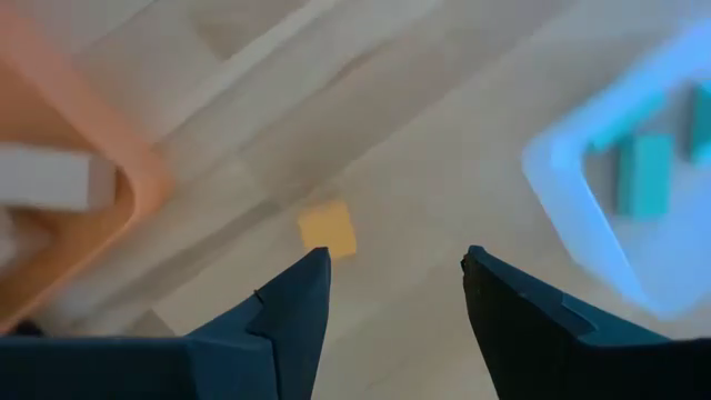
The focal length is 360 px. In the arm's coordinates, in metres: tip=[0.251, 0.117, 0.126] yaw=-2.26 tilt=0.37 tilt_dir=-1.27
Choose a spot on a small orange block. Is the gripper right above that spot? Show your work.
Small orange block: pixel (328, 229)
Going straight down, the gripper lands at: (338, 228)
Gap right in the picture ~ -0.006 m
Gap up in the picture ~ -0.001 m
Picture right, in the arm's axes = (cos(yaw), sin(yaw)) = (cos(-2.26), sin(-2.26)) = (-0.636, -0.772)
Picture up, in the arm's axes = (-sin(yaw), cos(yaw)) = (0.772, -0.636)
Move = gap right * picture right + gap up * picture up = -0.006 * (-0.636, -0.772) + (-0.001) * (0.772, -0.636) = (0.003, 0.005) m
Target = tip + move = (0.251, 0.117) + (0.003, 0.005) = (0.254, 0.122) m
Length of the move = sqrt(0.003**2 + 0.005**2) = 0.006 m
Lined up (within 0.02 m)? 0.006 < 0.02, so yes
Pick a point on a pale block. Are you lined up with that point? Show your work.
Pale block: pixel (44, 179)
Going straight down, the gripper lands at: (338, 228)
Gap right in the picture ~ -0.153 m
Gap up in the picture ~ 0.028 m
Picture right, in the arm's axes = (cos(yaw), sin(yaw)) = (cos(-2.26), sin(-2.26)) = (-0.636, -0.772)
Picture up, in the arm's axes = (-sin(yaw), cos(yaw)) = (0.772, -0.636)
Move = gap right * picture right + gap up * picture up = -0.153 * (-0.636, -0.772) + 0.028 * (0.772, -0.636) = (0.119, 0.100) m
Target = tip + move = (0.251, 0.117) + (0.119, 0.100) = (0.370, 0.217) m
Length of the move = sqrt(0.119**2 + 0.100**2) = 0.155 m
Lined up (within 0.02 m)? 0.155 >= 0.02, so no
